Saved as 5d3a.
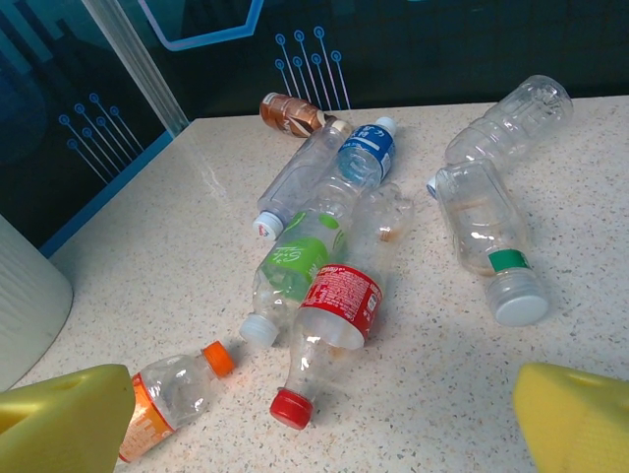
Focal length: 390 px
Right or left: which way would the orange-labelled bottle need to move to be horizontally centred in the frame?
Right.
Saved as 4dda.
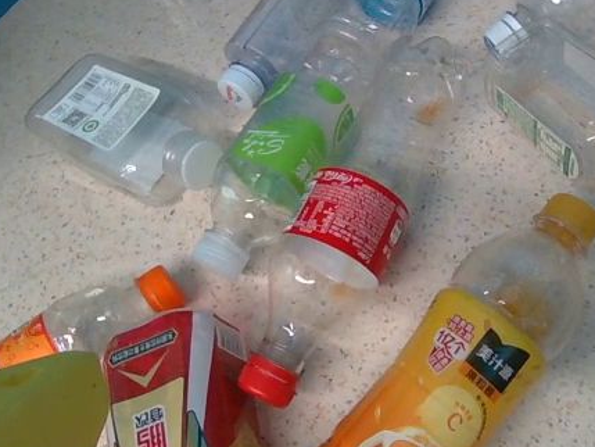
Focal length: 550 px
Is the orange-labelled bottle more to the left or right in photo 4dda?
Right.
